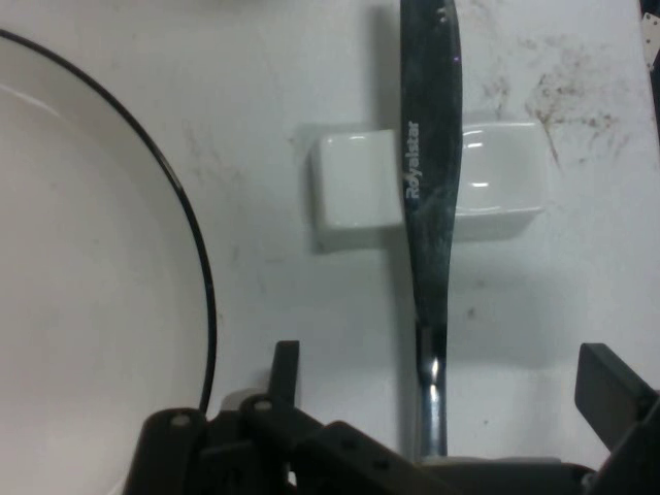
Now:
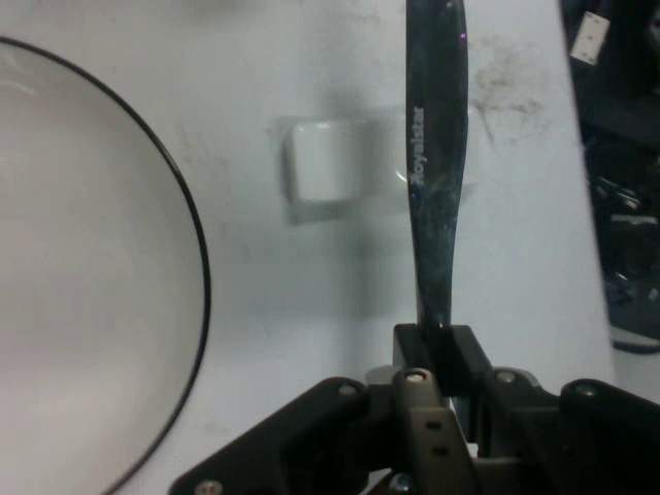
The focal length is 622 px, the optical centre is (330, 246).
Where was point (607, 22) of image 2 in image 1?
out of view
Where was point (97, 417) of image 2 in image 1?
[80, 473]
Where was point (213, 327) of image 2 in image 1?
[220, 371]
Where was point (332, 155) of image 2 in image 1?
[367, 172]
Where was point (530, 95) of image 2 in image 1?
[604, 106]
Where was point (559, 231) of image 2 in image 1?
[635, 269]
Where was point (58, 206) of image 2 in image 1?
[43, 224]
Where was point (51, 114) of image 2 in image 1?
[38, 117]
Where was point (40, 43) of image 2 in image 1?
[30, 34]
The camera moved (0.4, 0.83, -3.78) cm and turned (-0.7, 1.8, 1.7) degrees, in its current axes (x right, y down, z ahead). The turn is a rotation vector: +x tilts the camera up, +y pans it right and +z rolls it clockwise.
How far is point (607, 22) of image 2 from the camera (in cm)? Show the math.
Match in image 1: out of view, so can't triangulate
Estimated depth ≈ 50.7 cm
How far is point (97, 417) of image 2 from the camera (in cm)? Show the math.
Match in image 1: (80, 473)
Lens distortion: small
With the camera's turn undone = (80, 473) rotated by (0.7, -1.8, -1.7) degrees = (65, 475)
Disparity in y = 475 − 417 = 58 px
Pixels from centre = 475 − 246 = 229 px
Depth = (focal length × move down − pixels from centre × move ahead) ÷ disparity = (622 × 0.83 − 229 × (-3.78)) ÷ 58 = (516.26 − (-865.62)) ÷ 58 = 1381.88 ÷ 58 = 23.8 cm
